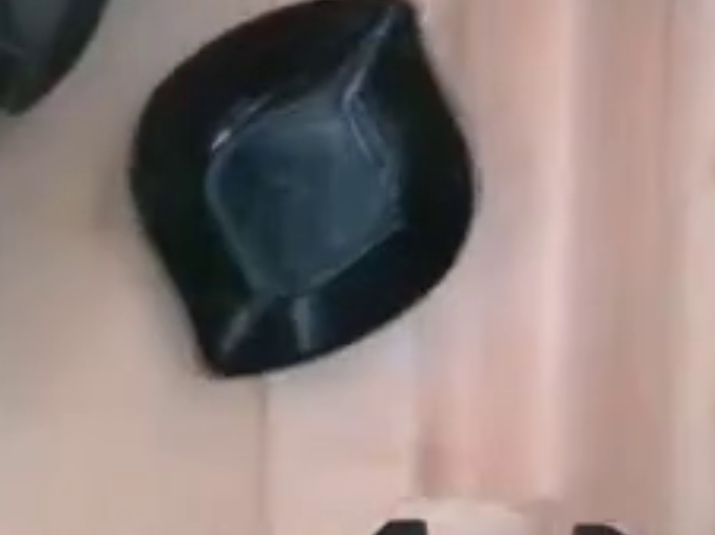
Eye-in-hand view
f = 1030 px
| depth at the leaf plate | 27.2 cm. |
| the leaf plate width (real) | 8.7 cm. |
